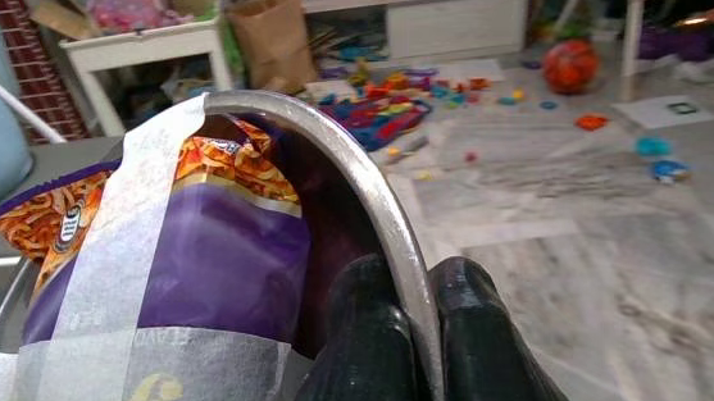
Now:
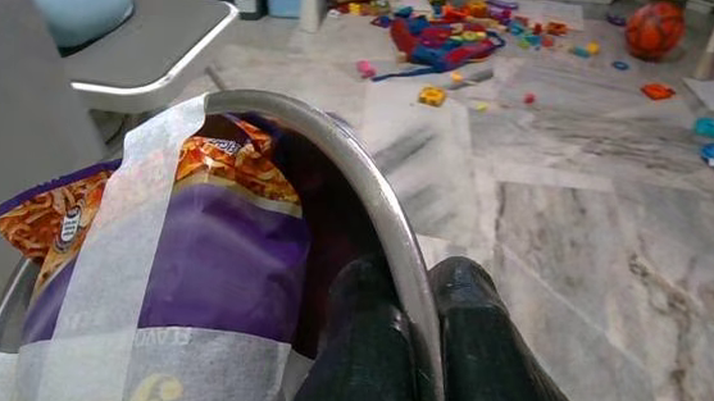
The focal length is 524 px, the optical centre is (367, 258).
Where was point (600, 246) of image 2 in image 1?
[583, 294]
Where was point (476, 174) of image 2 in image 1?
[435, 246]
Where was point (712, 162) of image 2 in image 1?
[665, 179]
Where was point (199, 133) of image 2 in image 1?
on the gripper
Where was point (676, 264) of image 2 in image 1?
[665, 294]
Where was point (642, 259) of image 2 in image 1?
[630, 297]
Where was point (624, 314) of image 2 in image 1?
[630, 364]
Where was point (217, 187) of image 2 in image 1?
moved
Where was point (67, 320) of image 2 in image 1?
moved
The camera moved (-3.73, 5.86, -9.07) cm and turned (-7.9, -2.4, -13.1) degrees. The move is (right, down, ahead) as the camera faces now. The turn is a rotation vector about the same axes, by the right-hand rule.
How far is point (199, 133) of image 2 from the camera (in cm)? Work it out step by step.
In image 1: it moves with the camera, so can't triangulate
Depth by eye: about 12.0 cm
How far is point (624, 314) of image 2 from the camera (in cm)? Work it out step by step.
In image 1: (630, 364)
Lens distortion: small
With the camera's turn undone = (630, 364) rotated by (7.9, 2.4, 13.1) degrees = (628, 351)
Parallax in y = 351 - 314 = 37 px
Pixels from centre = 351 - 258 = 93 px
Depth = (focal length * move down - pixels from centre * move ahead) / parallax = (524 * 5.86 - 93 * (-9.07)) / 37 = (3070.64 - (-843.51)) / 37 = 3914.15 / 37 = 105.8 cm
